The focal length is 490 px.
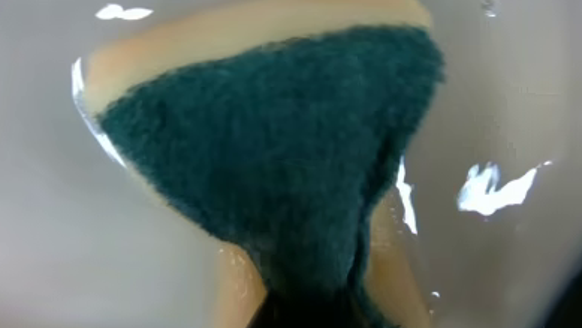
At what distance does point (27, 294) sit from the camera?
0.339 ft

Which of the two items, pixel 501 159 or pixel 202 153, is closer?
pixel 202 153

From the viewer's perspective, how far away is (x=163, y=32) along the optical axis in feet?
0.285

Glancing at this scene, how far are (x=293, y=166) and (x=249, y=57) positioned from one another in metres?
0.022

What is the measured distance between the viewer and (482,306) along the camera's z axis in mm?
130

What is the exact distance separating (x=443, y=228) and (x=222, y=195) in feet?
0.191

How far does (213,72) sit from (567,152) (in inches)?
3.52

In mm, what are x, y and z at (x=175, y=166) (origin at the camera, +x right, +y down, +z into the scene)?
(-21, 0, 90)

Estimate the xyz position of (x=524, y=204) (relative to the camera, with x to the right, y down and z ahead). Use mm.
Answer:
(59, 10, 121)

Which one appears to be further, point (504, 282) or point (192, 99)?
point (504, 282)

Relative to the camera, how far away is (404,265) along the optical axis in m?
0.119

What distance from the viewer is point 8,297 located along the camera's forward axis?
10.3 cm

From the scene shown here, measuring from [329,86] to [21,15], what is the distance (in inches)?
2.20

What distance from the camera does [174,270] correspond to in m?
0.108

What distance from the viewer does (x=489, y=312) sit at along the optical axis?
131 millimetres

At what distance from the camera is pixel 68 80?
90 mm

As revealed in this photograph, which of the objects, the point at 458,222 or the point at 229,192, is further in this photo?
the point at 458,222

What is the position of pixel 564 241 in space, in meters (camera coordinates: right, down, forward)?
(0.074, 0.021, 0.128)

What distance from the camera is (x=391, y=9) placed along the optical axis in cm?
9.4

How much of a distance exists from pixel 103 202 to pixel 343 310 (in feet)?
0.172
